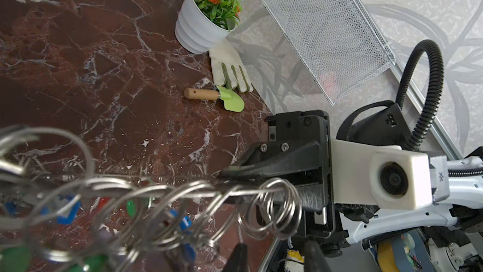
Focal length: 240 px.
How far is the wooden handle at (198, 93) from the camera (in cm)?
56.0
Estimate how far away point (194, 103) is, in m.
0.552
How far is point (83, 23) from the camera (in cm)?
44.5
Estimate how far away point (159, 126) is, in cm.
46.0
